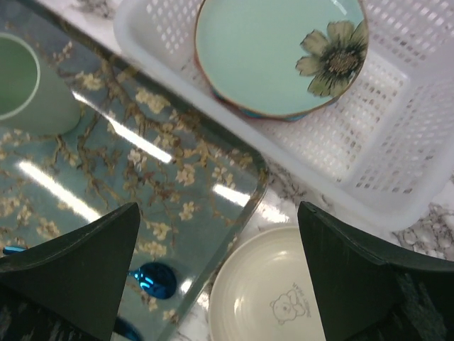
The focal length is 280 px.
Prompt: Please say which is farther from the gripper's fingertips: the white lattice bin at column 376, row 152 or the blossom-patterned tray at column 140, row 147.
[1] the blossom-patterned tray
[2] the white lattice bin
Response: [2]

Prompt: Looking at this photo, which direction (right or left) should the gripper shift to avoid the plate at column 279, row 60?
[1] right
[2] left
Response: [2]

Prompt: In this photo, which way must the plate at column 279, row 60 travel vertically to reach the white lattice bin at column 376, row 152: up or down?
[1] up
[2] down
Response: [2]

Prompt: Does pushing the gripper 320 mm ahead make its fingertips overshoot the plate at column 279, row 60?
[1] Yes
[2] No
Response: [1]

